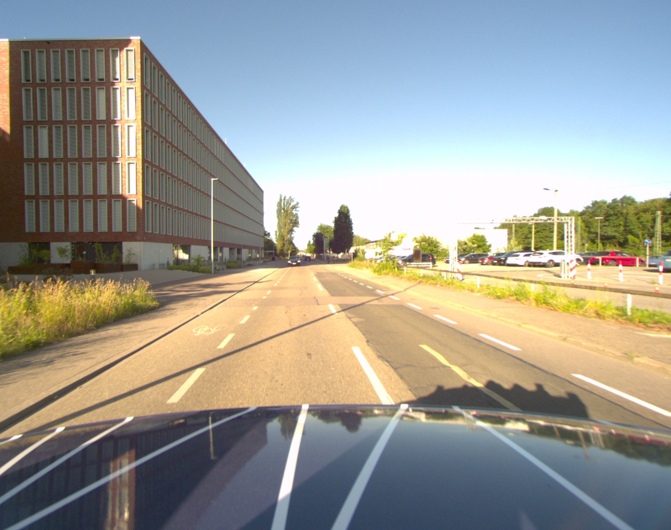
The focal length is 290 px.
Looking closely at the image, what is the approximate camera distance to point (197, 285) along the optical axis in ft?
53.7

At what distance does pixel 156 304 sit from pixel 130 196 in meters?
20.9

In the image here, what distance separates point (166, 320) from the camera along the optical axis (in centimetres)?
776

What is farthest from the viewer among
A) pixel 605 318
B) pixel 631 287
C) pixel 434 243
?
pixel 434 243

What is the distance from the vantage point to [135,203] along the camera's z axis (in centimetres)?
2455

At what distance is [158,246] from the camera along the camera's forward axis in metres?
27.4

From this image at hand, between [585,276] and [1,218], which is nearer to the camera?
[585,276]

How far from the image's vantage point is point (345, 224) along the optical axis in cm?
7420

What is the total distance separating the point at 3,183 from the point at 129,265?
14.6 m

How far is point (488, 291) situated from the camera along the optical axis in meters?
13.1

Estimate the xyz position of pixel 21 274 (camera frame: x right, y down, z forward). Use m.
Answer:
(-22.85, 0.74, 18.98)

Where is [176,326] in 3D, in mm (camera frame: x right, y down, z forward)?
(-4120, 1586, 7174)

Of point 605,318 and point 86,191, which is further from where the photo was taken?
point 86,191

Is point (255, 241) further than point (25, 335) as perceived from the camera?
Yes

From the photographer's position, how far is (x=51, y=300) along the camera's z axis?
5.47m

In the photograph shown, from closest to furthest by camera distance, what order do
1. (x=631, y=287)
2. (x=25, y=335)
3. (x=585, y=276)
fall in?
1. (x=25, y=335)
2. (x=631, y=287)
3. (x=585, y=276)

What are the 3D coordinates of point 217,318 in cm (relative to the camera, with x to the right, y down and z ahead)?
(-352, 157, 841)

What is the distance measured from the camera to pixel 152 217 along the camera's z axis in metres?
26.4

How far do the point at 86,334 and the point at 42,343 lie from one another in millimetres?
919

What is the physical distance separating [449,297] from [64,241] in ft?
104

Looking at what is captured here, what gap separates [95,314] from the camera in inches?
255

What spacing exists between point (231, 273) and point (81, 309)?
21757 mm

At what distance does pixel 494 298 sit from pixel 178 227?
3157 centimetres
